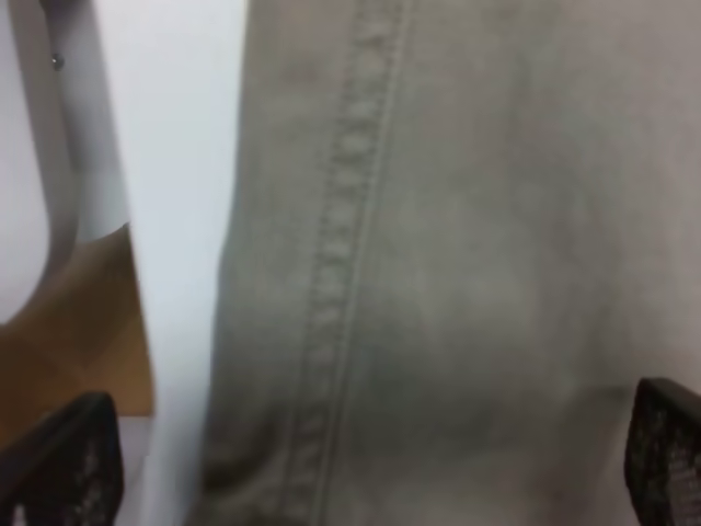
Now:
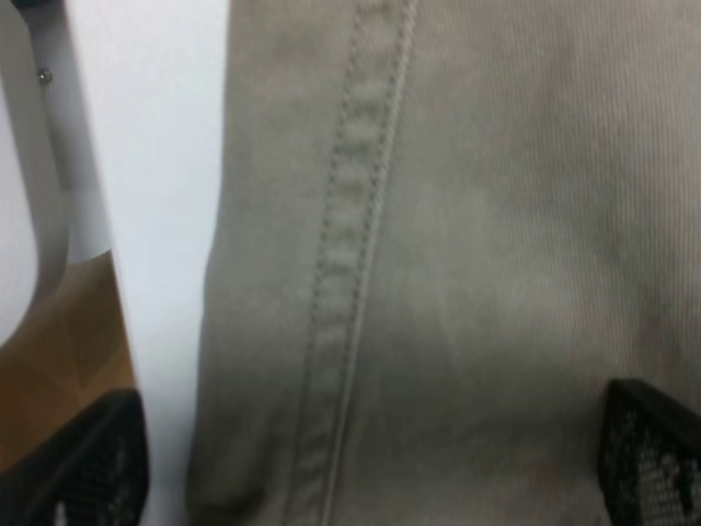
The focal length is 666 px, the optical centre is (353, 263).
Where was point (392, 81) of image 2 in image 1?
[382, 103]
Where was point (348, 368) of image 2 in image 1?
[341, 348]
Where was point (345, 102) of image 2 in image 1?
[342, 119]
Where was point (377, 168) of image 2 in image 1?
[368, 175]
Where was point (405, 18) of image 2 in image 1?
[394, 49]
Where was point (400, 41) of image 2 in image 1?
[389, 69]
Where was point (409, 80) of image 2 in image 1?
[396, 101]
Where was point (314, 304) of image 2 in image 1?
[313, 290]
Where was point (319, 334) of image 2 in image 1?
[316, 317]
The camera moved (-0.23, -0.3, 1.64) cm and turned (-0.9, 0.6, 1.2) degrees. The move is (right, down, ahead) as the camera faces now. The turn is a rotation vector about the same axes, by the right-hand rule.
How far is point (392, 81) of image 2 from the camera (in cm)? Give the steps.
Same point in image 1: (382, 103)
Lens distortion: small
Corrected for the turn = (382, 103) rotated by (0.9, -0.6, -1.2) degrees = (372, 91)
Disparity in x = 372 - 392 = -20 px
Pixels from centre = 372 - 353 = 19 px
Depth = (focal length × move right - pixels from centre × move ahead) / disparity = (666 × (-0.23) - 19 × 1.64) / (-20) = (-153.18 - 31.16) / (-20) = -184.34 / (-20) = 9.2 cm
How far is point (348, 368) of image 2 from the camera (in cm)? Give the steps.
Same point in image 1: (341, 348)
Lens distortion: small
Corrected for the turn = (341, 348) rotated by (0.9, -0.6, -1.2) degrees = (336, 338)
Disparity in y = 338 - 368 = -30 px
Pixels from centre = 338 - 263 = 75 px
Depth = (focal length × move down - pixels from centre × move ahead) / disparity = (666 × (-0.3) - 75 × 1.64) / (-30) = (-199.8 - 123) / (-30) = -322.8 / (-30) = 10.8 cm
